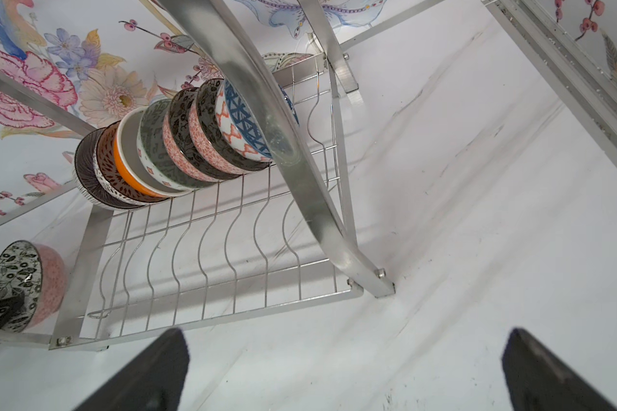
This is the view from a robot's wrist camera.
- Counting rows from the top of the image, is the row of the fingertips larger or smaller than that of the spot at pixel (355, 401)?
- Smaller
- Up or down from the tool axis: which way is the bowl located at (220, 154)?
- Down
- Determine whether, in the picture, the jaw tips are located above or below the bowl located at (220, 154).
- Below
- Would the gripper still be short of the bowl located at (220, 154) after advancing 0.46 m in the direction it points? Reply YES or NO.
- NO
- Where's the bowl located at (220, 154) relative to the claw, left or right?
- Left
